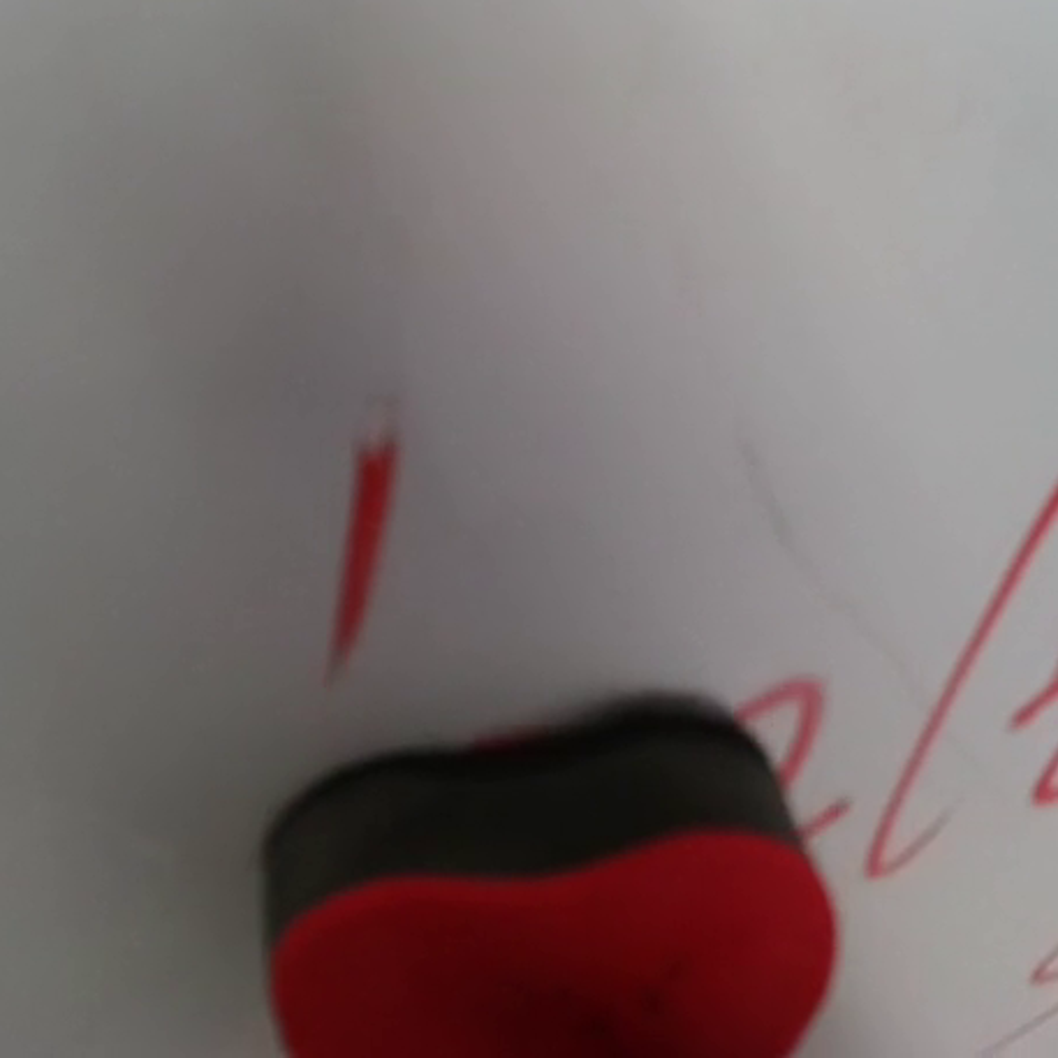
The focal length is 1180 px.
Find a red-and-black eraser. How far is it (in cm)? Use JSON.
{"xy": [582, 890], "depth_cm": 6.9}
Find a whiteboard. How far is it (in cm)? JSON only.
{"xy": [797, 311], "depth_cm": 7.4}
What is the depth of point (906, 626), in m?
0.10
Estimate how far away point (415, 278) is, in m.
0.06
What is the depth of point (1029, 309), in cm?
8.1
